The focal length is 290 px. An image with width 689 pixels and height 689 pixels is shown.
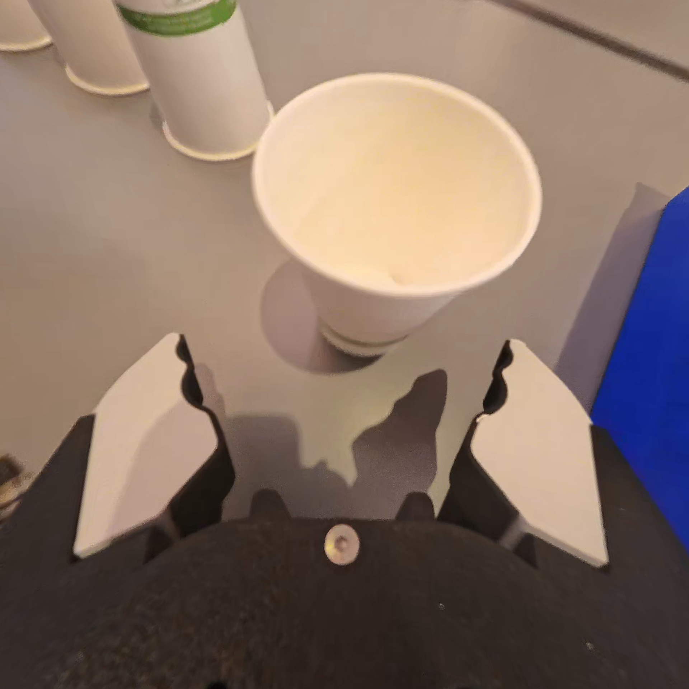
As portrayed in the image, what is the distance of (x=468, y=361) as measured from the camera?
0.617 ft

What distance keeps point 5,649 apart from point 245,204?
0.764ft

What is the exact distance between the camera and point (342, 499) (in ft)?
0.53

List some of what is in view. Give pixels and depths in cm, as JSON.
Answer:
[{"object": "upright cup", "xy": [395, 209], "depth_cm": 13.7}, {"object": "blue bin", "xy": [648, 335], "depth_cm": 16.8}, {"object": "grey table", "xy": [93, 231], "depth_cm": 20.5}]

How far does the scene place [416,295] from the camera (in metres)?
0.08

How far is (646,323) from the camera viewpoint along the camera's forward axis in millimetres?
176

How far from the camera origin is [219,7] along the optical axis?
16.5 cm

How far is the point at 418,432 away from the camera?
173 mm

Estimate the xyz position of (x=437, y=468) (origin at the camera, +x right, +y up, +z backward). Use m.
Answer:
(0.054, -0.072, -0.167)

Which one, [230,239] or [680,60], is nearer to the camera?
[230,239]

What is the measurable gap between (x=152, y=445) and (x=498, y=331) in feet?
0.65

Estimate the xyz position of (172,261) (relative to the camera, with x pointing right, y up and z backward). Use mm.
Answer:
(-120, 58, -201)

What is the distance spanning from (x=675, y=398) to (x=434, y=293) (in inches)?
5.43

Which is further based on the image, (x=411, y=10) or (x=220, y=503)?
(x=411, y=10)

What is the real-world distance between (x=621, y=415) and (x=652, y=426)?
0.02m

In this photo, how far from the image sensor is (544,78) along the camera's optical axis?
0.917ft

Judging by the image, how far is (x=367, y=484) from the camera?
163mm

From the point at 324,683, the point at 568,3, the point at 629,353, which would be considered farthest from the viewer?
the point at 568,3
